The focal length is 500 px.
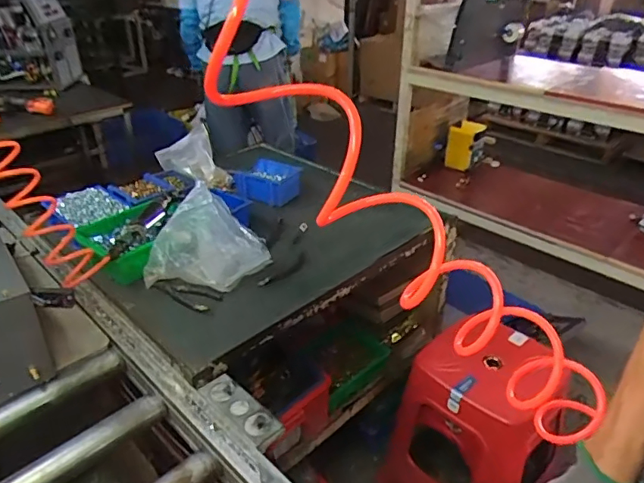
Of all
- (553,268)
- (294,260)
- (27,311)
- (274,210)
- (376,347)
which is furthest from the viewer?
(553,268)

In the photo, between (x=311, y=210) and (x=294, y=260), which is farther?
(x=311, y=210)

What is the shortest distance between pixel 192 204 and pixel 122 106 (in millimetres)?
1315

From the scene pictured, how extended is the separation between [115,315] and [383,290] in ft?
2.291

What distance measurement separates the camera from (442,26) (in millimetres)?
2334

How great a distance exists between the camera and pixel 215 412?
76.8cm

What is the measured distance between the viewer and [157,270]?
1015 millimetres

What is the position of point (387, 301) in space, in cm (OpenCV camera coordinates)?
(18.1, 16.7, 139.1)

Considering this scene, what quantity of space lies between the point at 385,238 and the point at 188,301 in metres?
0.478

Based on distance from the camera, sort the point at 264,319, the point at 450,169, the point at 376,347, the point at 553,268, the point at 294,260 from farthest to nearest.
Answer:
the point at 450,169 → the point at 553,268 → the point at 376,347 → the point at 294,260 → the point at 264,319

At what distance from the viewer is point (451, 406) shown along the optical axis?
1126 mm

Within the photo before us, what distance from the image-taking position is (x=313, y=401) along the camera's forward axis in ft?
3.617

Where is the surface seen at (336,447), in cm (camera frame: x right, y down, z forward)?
(4.1, 60.9, 148.7)

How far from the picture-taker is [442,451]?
4.937 feet

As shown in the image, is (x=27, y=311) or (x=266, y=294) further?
(x=266, y=294)

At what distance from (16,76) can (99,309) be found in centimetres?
171.2

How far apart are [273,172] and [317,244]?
0.294m

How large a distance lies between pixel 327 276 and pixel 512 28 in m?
1.662

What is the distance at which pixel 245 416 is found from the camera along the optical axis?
2.516ft

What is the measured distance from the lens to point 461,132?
2399mm

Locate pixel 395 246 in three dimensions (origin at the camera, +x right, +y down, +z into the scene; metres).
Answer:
(0.171, 0.012, 1.177)

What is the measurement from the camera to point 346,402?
1254 millimetres

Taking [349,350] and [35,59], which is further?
[35,59]
